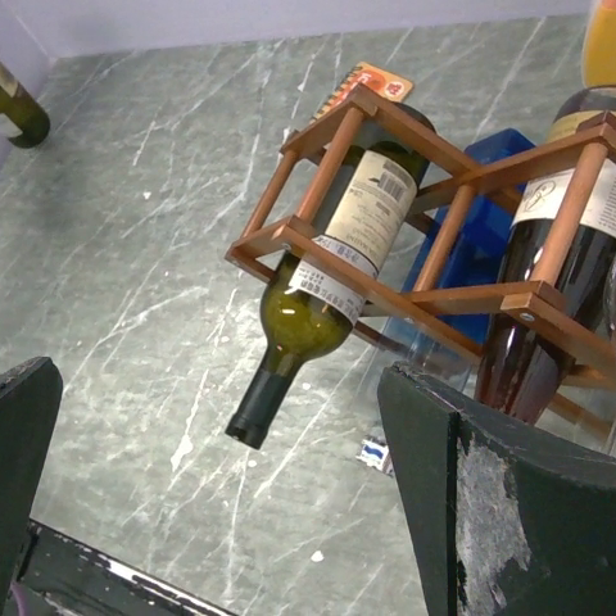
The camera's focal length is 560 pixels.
Prompt: Which of right or left would make the claim 'the dark bottle located at [526, 366] isn't on the gripper's ___' the truth, judging by the camera view?
Response: Left.

Prompt: In a sideways sweep starting at the far left edge of the camera view, does the gripper line up with the dark bottle located at [526, 366] after or before its current spot?
Response: After.

